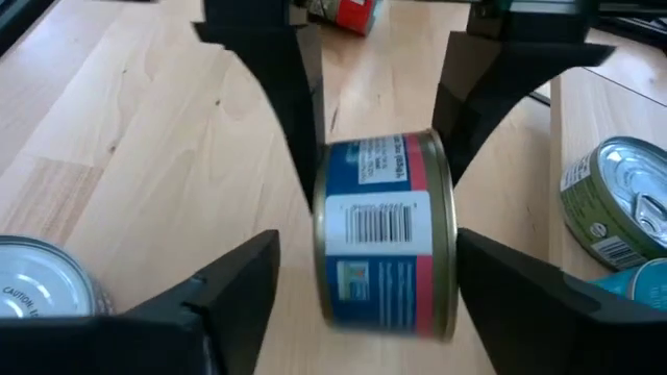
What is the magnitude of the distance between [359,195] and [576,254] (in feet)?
0.585

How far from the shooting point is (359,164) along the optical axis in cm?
11.6

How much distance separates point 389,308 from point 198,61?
10.44 inches

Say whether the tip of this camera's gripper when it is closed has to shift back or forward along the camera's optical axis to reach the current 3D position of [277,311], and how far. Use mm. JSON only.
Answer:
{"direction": "forward", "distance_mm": 89}

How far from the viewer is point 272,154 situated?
254mm

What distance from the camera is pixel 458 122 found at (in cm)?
11.6

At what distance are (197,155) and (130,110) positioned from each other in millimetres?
62

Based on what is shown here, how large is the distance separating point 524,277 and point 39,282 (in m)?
0.179

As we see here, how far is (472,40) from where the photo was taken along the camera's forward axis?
0.112 meters

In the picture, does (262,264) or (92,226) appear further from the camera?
(92,226)

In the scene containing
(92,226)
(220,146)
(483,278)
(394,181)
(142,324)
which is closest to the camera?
(142,324)

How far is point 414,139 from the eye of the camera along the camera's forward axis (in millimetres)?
117

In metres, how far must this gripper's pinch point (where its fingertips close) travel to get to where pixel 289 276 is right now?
0.113

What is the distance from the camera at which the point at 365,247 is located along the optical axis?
0.336 feet

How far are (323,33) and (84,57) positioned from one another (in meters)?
0.207

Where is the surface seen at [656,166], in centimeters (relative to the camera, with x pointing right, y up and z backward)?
(20.4, 1.4, -21.1)

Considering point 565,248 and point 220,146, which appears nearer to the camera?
point 565,248

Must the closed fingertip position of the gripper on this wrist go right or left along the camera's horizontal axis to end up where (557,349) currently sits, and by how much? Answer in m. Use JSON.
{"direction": "right", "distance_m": 0.032}

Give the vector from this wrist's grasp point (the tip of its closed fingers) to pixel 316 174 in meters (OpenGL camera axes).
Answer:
(-0.016, 0.024, -0.016)

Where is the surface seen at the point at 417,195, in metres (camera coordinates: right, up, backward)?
(0.026, -0.002, -0.104)

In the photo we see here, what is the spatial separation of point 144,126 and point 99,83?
53 millimetres

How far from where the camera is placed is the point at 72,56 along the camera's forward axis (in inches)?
10.22

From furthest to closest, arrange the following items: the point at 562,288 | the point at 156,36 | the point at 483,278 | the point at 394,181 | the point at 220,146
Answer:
the point at 156,36 → the point at 220,146 → the point at 394,181 → the point at 483,278 → the point at 562,288

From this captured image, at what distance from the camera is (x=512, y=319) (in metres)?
0.076

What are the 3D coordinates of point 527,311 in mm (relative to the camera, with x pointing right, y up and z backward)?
(42, -26, -71)

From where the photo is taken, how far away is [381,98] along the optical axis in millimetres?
308

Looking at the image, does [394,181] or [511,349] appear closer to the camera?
[511,349]
